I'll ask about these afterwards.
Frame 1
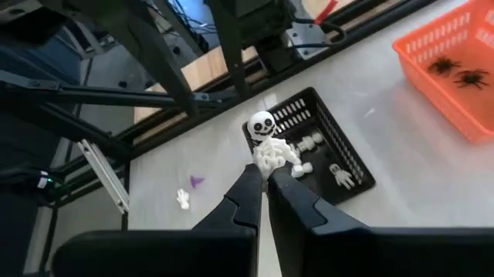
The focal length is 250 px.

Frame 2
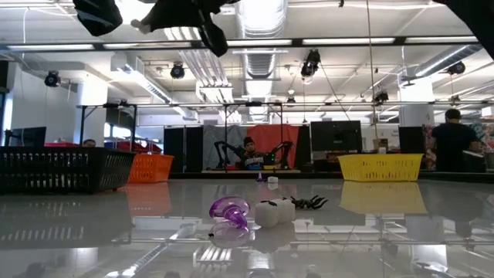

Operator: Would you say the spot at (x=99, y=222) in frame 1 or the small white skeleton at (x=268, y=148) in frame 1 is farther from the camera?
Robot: spot at (x=99, y=222) in frame 1
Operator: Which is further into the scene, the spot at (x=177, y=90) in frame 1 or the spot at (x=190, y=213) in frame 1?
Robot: spot at (x=190, y=213) in frame 1
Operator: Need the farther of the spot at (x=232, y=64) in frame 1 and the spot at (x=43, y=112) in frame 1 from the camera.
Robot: spot at (x=43, y=112) in frame 1
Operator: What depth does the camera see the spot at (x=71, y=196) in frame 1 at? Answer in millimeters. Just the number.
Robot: 563
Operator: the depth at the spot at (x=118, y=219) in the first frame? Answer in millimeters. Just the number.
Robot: 464
